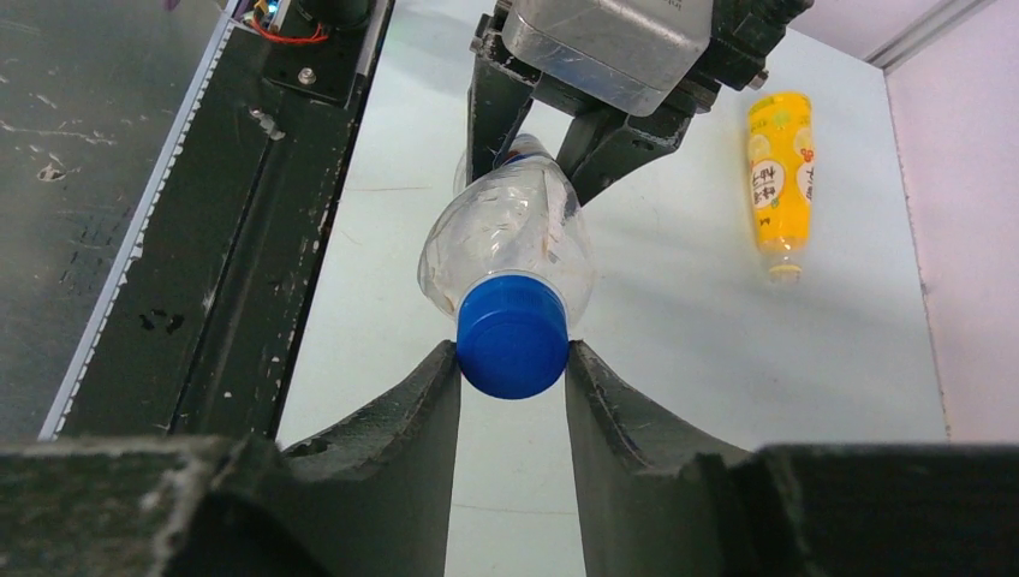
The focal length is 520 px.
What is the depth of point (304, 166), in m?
0.43
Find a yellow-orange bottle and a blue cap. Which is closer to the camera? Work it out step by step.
Yellow-orange bottle: at (780, 147), depth ≈ 55.4 cm
Blue cap: at (511, 323), depth ≈ 13.4 cm
Comparison: 13.4 < 55.4
Answer: blue cap
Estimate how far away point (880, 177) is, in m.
0.70
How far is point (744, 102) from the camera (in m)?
0.65
